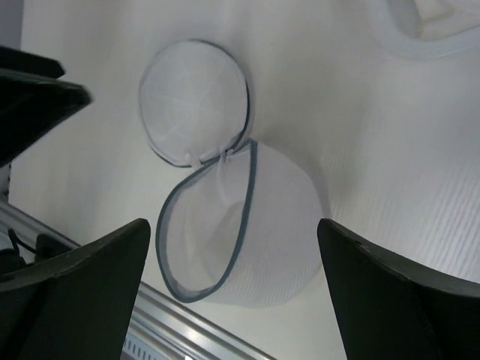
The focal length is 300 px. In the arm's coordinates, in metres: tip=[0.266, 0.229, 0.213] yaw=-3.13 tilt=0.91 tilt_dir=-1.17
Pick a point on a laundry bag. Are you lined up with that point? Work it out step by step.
Laundry bag: pixel (193, 100)
Going straight down, the gripper lands at: (313, 192)
Offset right in the picture ~ -0.159 m
Offset up in the picture ~ 0.116 m
Picture right, in the arm's axes = (cos(yaw), sin(yaw)) = (cos(-3.13), sin(-3.13)) = (-1.000, -0.012)
Picture up, in the arm's axes = (-sin(yaw), cos(yaw)) = (0.012, -1.000)
Move = offset right * picture right + offset up * picture up = -0.159 * (-1.000, -0.012) + 0.116 * (0.012, -1.000) = (0.160, -0.114) m
New position = tip + move = (0.266, 0.229) + (0.160, -0.114) = (0.426, 0.115) m
Length of the move = sqrt(0.160**2 + (-0.114)**2) = 0.196 m
Lined up (within 0.02 m)? 0.196 >= 0.02, so no
